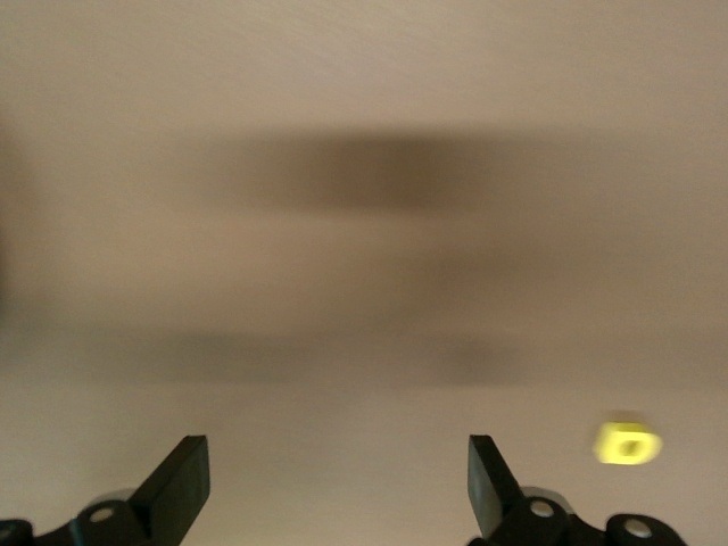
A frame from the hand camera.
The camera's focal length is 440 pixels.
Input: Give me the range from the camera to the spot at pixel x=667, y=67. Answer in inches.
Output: 6.5 in
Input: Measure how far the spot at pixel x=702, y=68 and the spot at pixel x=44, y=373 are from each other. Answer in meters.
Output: 0.331 m
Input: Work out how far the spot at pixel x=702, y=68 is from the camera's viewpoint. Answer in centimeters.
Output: 16.6 cm
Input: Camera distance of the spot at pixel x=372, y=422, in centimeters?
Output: 23.9 cm
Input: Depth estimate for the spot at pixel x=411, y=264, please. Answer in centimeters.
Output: 20.1 cm
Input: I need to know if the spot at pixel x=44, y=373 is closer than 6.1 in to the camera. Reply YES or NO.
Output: NO
